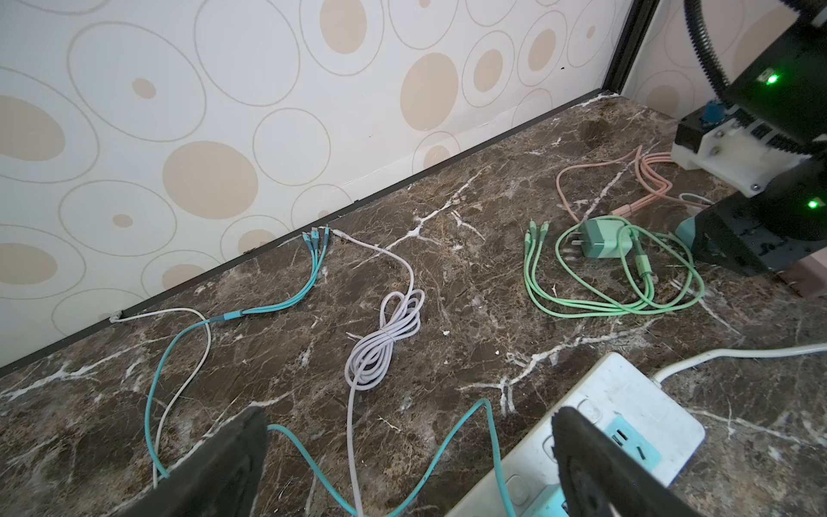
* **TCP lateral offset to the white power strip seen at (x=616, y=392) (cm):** 18 right
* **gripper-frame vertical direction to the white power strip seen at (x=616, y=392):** down
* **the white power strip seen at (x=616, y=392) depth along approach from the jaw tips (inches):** 4
